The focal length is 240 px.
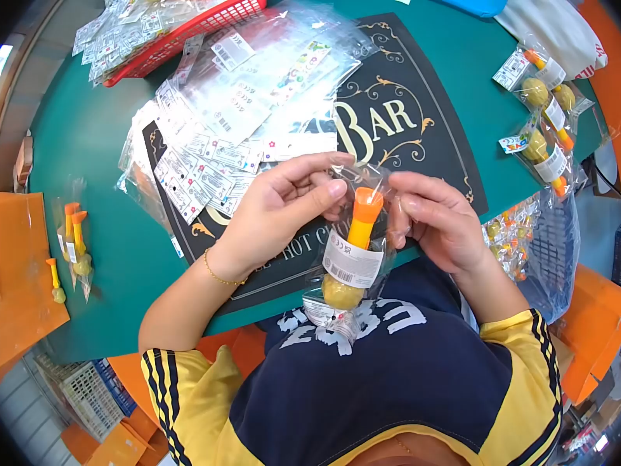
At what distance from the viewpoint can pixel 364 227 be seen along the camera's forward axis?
0.199m

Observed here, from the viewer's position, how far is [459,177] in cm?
23.5

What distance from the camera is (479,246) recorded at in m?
0.184

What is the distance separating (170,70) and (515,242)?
40.54 inches

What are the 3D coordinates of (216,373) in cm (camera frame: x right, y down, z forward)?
(-11.7, 17.3, 24.2)

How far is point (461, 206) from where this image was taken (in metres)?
0.186

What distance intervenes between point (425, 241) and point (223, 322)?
0.899 ft

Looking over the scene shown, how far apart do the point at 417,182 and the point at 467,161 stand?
0.424 feet

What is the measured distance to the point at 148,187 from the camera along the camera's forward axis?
0.282 metres

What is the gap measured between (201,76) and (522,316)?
21.72 inches

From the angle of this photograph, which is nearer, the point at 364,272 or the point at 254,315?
the point at 364,272

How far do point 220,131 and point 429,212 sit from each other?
9.44 inches

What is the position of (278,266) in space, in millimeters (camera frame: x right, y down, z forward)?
(-38, 39, 279)

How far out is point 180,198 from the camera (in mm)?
273

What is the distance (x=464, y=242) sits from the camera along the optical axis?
0.582ft

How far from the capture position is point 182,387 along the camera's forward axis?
198 millimetres

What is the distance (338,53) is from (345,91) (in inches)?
2.09

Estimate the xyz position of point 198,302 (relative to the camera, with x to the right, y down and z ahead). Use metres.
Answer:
(-0.118, 0.073, 0.224)

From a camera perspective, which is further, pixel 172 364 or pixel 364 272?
pixel 172 364

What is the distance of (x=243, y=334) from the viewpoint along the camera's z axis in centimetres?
55.8
